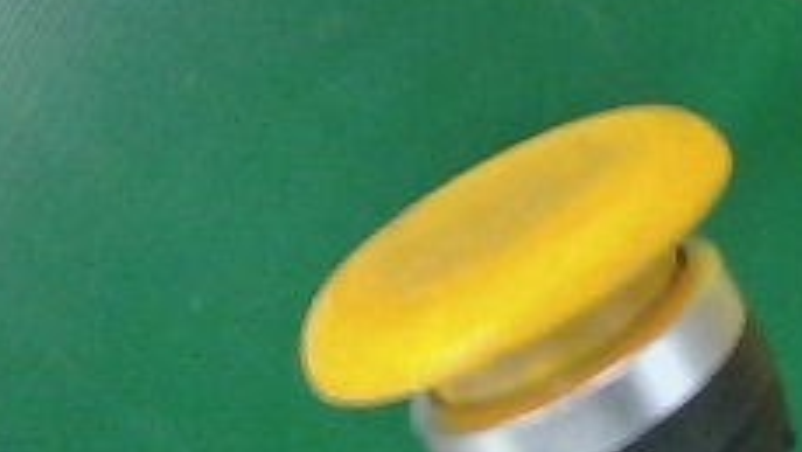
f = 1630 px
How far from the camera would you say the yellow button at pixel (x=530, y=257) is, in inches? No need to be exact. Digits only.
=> 5
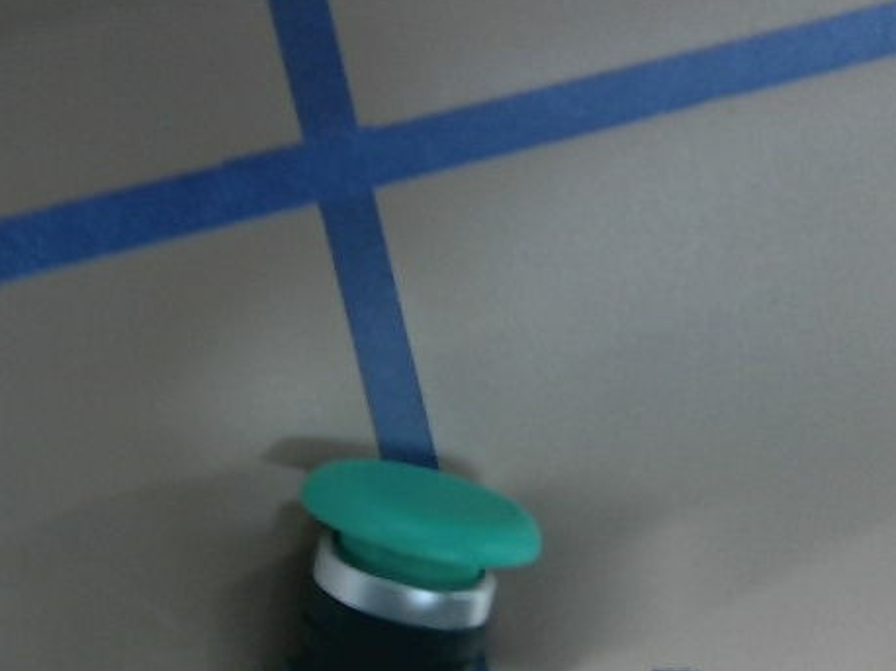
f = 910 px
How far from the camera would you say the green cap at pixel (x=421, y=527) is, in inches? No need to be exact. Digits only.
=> 5
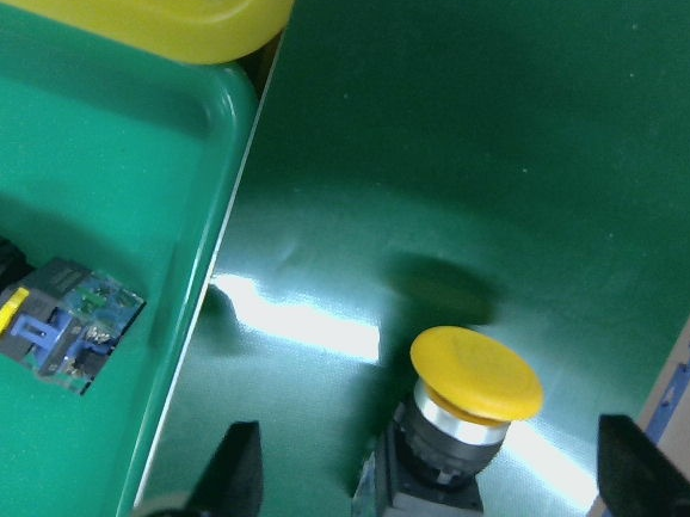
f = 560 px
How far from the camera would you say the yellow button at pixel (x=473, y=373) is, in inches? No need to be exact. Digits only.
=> 6
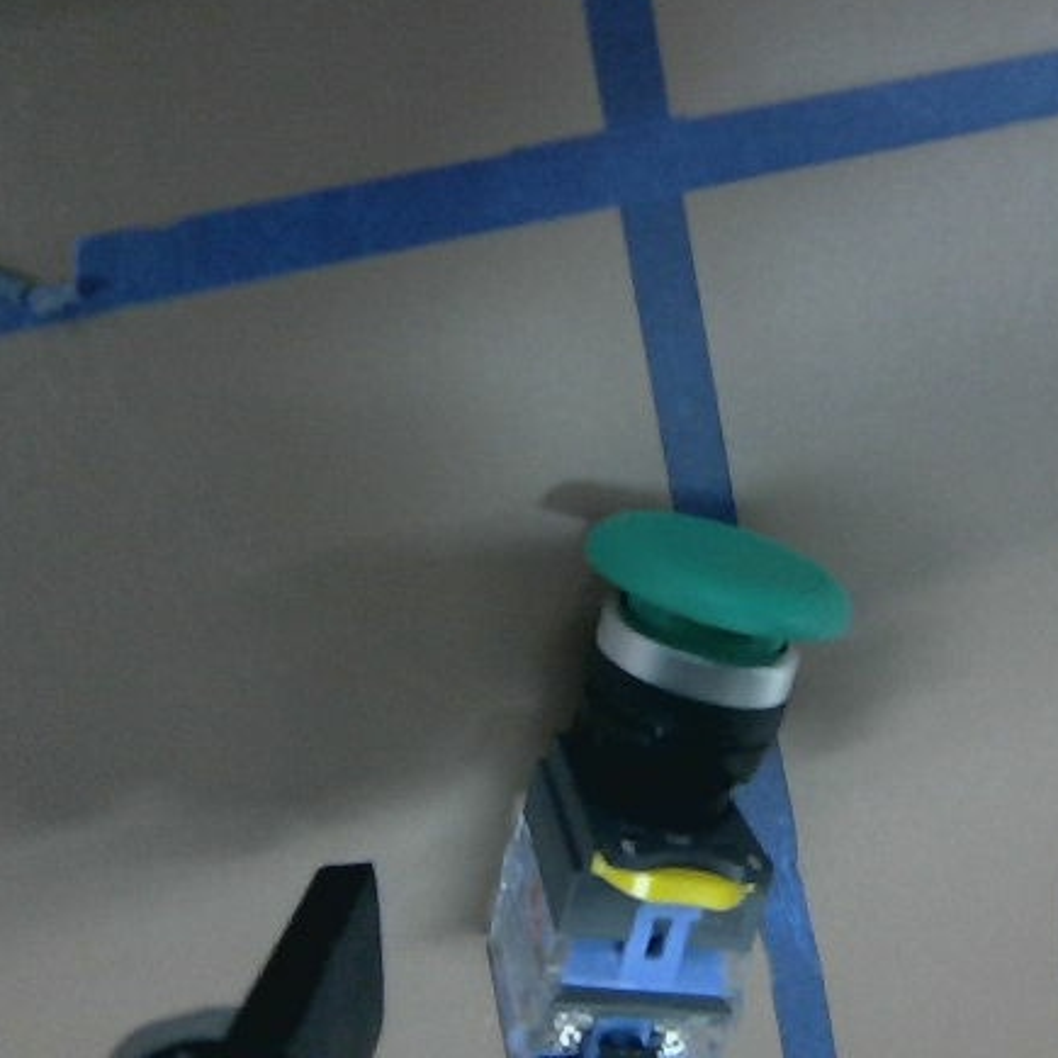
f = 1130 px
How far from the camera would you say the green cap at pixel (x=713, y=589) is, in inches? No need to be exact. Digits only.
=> 6
